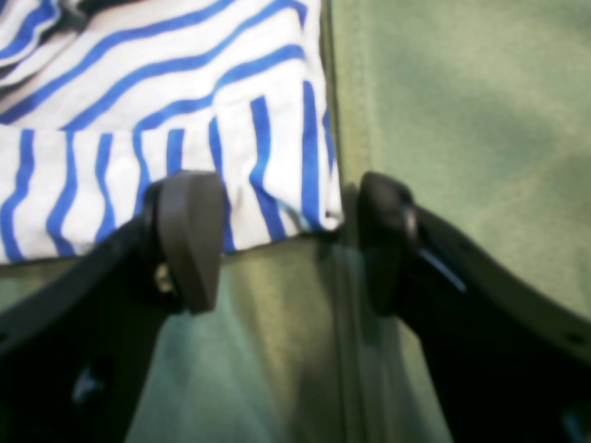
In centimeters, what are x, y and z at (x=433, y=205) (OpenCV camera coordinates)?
(4.7, -0.5, 11.7)

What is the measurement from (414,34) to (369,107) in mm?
30

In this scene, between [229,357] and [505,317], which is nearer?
[505,317]

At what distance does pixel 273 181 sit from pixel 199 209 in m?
0.033

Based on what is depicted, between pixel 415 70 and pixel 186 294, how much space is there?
0.347ft

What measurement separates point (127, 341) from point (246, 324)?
5.2cm

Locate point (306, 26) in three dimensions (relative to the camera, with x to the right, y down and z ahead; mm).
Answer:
(4, -71, 122)

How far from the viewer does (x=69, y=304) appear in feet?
0.197

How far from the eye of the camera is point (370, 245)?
0.097 metres

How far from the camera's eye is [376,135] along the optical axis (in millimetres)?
121

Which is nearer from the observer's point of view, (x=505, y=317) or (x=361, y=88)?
(x=505, y=317)

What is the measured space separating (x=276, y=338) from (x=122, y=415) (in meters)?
0.056

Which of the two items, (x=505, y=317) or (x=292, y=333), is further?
(x=292, y=333)

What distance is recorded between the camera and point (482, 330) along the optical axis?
63 mm

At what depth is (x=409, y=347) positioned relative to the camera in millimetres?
112

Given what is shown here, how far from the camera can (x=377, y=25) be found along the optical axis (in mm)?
122

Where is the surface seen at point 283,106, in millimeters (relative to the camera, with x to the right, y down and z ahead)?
(-4, -40, 117)

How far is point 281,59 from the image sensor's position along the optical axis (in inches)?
4.68

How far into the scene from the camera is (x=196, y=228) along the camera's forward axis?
0.277 feet

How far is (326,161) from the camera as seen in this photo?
0.114 metres

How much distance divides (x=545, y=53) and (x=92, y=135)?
164mm
